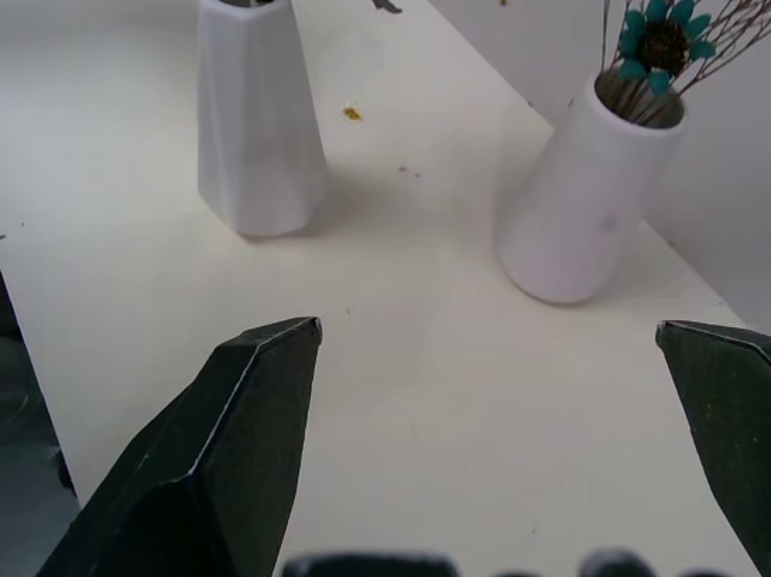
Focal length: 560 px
- What distance is there between the taller vase seen at 261,162 and the shorter vase seen at 566,226?
- Approx. 0.175 m.
- Give me the width of the taller vase seen at 261,162, please.
- Approx. 0.059 m.
